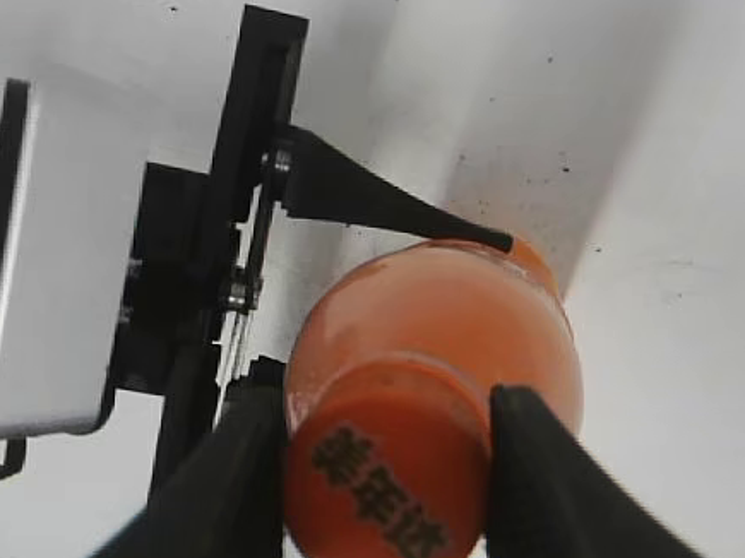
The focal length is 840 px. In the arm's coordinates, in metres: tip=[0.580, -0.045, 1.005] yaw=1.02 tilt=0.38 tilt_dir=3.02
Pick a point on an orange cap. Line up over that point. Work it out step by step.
Orange cap: pixel (386, 490)
Spot straight below the gripper: (389, 454)
Error right in the image ~ 0.000 m
Error up in the image ~ -0.002 m
Image right, in the arm's axes = (cos(yaw), sin(yaw)) = (cos(1.02), sin(1.02)) = (0.523, 0.852)
Image up, in the arm's axes = (-sin(yaw), cos(yaw)) = (-0.852, 0.523)
Move = error right * image right + error up * image up = 0.000 * (0.523, 0.852) + (-0.002) * (-0.852, 0.523) = (0.002, -0.001) m
New position = tip + move = (0.580, -0.045) + (0.002, -0.001) = (0.582, -0.046) m
Length of the move = sqrt(0.002**2 + (-0.001)**2) = 0.002 m
Already lined up (within 0.02 m)? 0.002 < 0.02, so yes
